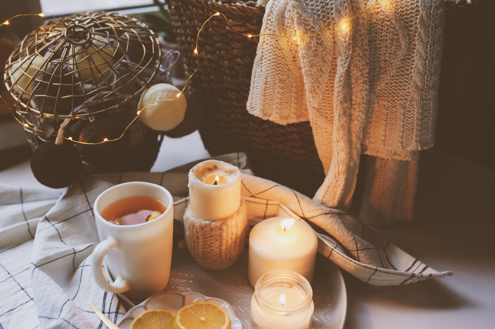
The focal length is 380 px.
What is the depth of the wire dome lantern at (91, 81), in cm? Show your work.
Opposite edges: (3, 80), (171, 80)
Actual size ≈ 27.4 cm
Size in pixels = 171 - 3 = 168 px
Depth = focal length · actual size / size in pixels = 380 · 27.4 / 168 = 62.0 cm
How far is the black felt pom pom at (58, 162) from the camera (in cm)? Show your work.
Opposite edges: (30, 164), (81, 164)
Actual size ≈ 7.8 cm
Size in pixels = 81 - 30 = 51 px
Depth = focal length · actual size / size in pixels = 380 · 7.8 / 51 = 58.1 cm
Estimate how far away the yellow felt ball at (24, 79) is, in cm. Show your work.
Opposite edges: (35, 53), (16, 97)
Actual size ≈ 7.6 cm
Size in pixels = √((35 - 16)² + (97 - 53)²) = 48 px
Depth = focal length · actual size / size in pixels = 380 · 7.6 / 48 = 60.2 cm
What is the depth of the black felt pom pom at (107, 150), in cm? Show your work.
Opposite edges: (104, 117), (104, 172)
Actual size ≈ 8.4 cm
Size in pixels = 172 - 117 = 55 px
Depth = focal length · actual size / size in pixels = 380 · 8.4 / 55 = 58.0 cm
